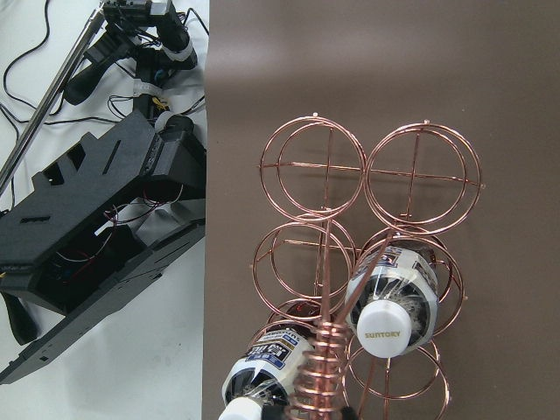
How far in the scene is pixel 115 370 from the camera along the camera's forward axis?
64.9 cm

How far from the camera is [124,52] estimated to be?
56.4cm

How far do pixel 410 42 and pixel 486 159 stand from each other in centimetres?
14.5

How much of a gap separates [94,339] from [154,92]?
15.84 inches

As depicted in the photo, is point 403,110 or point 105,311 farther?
point 105,311

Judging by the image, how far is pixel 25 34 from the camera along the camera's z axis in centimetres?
68.7

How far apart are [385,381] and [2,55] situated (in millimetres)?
796

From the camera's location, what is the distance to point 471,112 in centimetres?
41.5

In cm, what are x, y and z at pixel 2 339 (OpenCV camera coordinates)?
(-48.8, 22.2, 70.9)

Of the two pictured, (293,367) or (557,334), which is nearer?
(293,367)

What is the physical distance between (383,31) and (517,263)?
0.277 meters

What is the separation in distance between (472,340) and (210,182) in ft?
1.117

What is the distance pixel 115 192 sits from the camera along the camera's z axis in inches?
18.55

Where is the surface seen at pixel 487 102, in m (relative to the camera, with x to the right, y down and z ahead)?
(0.209, -0.111, 0.410)

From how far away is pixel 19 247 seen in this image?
1.588 feet

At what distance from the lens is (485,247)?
1.372 ft

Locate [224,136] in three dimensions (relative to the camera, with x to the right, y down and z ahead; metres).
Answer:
(-0.067, -0.090, 0.485)

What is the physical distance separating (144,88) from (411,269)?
460 millimetres

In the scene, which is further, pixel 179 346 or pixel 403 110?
pixel 179 346

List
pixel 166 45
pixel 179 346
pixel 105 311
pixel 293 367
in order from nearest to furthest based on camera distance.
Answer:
pixel 293 367 < pixel 166 45 < pixel 105 311 < pixel 179 346

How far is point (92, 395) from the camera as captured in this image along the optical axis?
2.166 feet

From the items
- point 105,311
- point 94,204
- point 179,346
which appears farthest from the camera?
point 179,346

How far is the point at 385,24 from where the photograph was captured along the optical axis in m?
0.431
